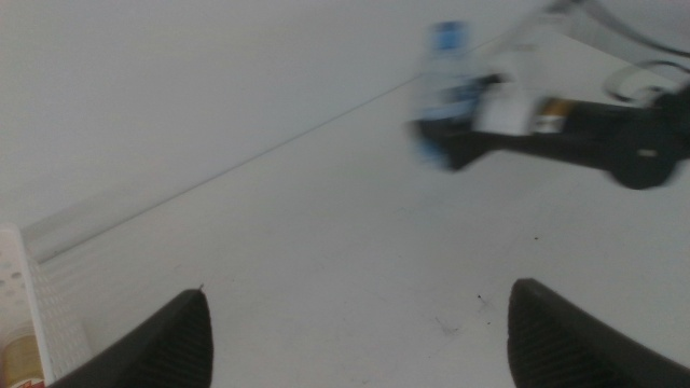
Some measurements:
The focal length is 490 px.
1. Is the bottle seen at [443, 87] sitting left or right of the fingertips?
Right, judging by the image.
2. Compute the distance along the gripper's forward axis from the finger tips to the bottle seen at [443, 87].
That'd be 38.8 centimeters.
